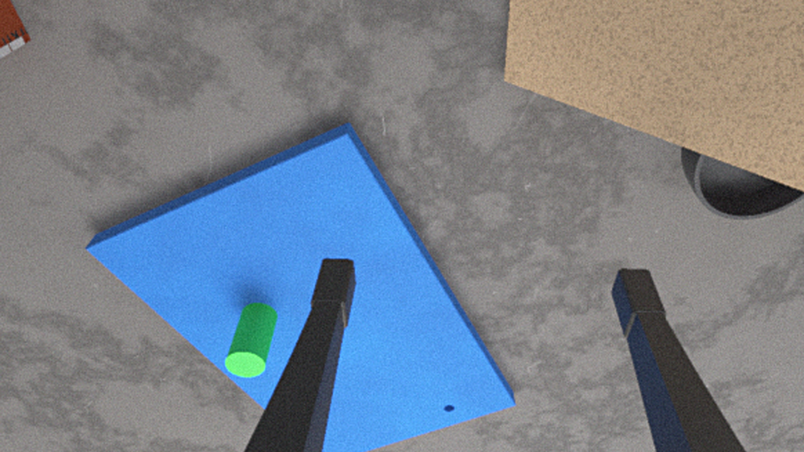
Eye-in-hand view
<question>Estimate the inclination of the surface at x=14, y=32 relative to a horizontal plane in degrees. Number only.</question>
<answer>90</answer>
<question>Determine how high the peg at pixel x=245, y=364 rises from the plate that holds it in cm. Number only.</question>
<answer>3.0</answer>
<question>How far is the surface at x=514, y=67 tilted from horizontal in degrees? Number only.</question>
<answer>49</answer>
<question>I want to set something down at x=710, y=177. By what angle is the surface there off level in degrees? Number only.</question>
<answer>0</answer>
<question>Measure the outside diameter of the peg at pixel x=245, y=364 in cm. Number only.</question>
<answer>1.7</answer>
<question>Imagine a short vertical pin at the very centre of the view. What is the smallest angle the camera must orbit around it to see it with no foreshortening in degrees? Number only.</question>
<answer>53</answer>
